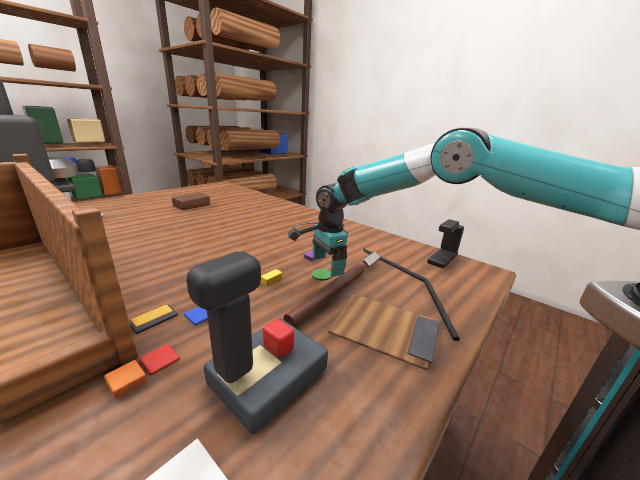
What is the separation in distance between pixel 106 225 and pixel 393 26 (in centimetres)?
255.4

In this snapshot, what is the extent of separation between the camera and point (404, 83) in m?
2.437

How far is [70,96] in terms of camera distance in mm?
2689

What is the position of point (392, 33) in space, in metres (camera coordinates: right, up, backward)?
(0.603, 1.717, -2.392)

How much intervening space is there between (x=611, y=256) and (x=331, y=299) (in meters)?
2.182

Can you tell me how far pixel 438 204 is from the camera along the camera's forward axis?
2.524 m

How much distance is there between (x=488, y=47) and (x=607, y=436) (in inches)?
90.97

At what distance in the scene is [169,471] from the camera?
38.7 centimetres

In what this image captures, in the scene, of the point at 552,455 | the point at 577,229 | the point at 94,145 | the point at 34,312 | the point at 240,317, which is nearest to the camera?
the point at 240,317

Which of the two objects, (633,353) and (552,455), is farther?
(552,455)

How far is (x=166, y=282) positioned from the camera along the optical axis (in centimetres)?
80.4

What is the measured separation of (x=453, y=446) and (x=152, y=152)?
12.461ft

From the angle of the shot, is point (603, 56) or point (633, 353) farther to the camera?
point (603, 56)

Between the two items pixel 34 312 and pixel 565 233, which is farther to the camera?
pixel 565 233

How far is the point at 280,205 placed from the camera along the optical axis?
60.21 inches

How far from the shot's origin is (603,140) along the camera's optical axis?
176.5 centimetres

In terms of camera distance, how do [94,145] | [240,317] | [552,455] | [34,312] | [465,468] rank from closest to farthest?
[240,317], [34,312], [552,455], [465,468], [94,145]

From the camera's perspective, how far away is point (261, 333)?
0.569m

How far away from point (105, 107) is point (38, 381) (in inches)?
102.57

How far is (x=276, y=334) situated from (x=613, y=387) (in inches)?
29.87

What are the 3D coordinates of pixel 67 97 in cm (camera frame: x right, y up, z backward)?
(-234.8, 132.5, -267.6)

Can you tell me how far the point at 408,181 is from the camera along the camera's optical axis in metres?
0.575

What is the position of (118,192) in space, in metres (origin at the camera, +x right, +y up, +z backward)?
(-1.838, 0.433, -2.625)
